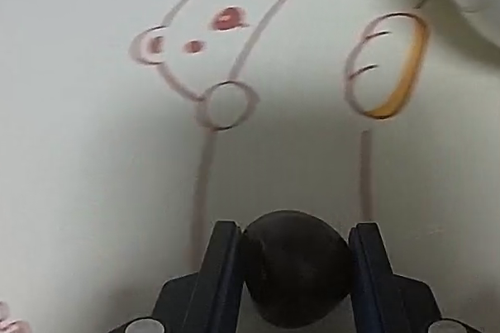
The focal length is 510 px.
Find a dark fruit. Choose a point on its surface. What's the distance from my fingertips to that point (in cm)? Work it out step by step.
Where the fingertips would meet: pixel (293, 241), depth ≈ 13.1 cm
Dark fruit: pixel (298, 264), depth ≈ 10.7 cm
Ahead = object depth - fingertip depth = 10.7 - 13.1 = -2.4 cm
Right of the fingertips ≈ 0.1 cm
Down from the fingertips ≈ -0.1 cm
Total distance = √(ahead² + right² + down²) = √((-2.4)² + 0.1² + (-0.1)²) = 2.4 cm
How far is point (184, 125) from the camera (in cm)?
16.6
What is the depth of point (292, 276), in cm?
10.6
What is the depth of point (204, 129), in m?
0.17
